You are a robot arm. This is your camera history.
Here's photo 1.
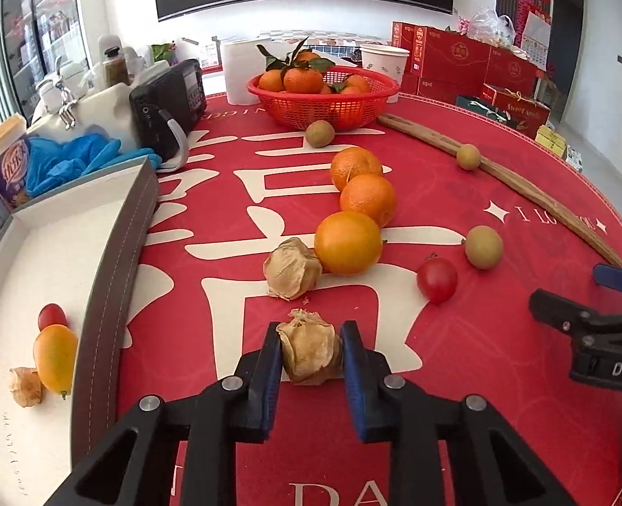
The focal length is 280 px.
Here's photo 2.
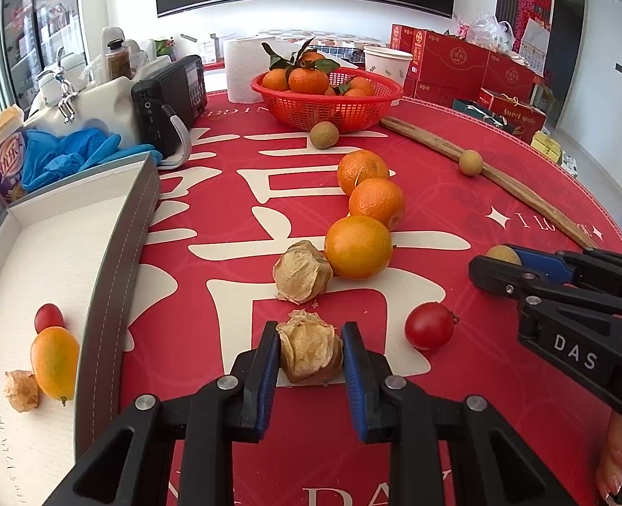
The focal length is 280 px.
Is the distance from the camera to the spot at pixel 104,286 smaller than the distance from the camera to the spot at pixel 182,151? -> yes
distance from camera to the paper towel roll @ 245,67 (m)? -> 0.309
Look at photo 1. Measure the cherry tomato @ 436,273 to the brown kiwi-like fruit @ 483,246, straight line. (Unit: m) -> 0.042
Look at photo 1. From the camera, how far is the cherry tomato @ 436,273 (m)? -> 0.130
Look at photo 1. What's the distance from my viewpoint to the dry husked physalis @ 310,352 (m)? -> 0.101
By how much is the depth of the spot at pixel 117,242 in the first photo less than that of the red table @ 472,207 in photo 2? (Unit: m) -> 0.068
